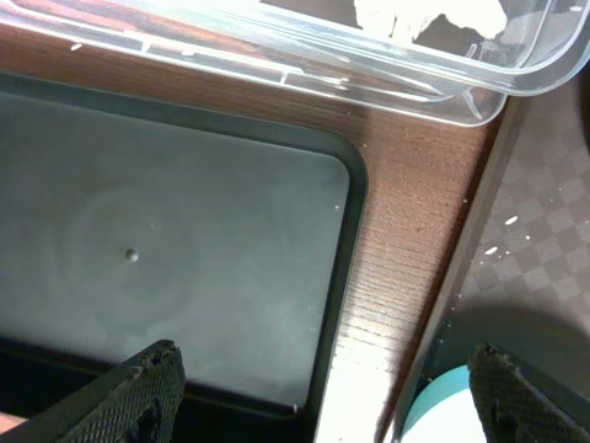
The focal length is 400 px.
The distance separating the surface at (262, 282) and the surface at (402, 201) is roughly 10 cm.
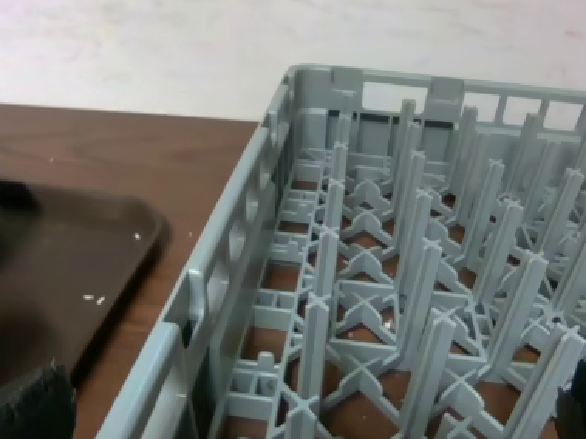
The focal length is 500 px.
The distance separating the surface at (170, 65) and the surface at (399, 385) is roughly 44 cm.
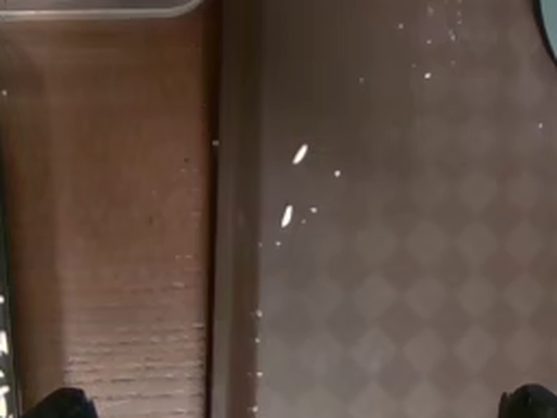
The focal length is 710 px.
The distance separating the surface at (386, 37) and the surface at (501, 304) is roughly 10 cm.
